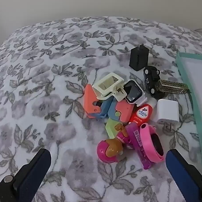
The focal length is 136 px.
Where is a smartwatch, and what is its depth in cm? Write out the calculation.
Position in the image: (133, 92)
Edges: (125, 83), (142, 104)
Size in the image = sqrt((142 - 125)**2 + (104 - 83)**2) = 27 px
Real size ~ 4.8 cm
Depth = focal length * real size / size in the image = 136 * 4.8 / 27 = 24.2 cm
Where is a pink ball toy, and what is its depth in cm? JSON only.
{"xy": [109, 150], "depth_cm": 19.1}
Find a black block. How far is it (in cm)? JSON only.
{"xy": [139, 57], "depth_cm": 28.4}
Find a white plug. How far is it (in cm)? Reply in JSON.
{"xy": [167, 111], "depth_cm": 22.9}
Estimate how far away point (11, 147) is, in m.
0.238
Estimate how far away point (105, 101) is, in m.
0.259
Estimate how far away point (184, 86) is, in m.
0.263
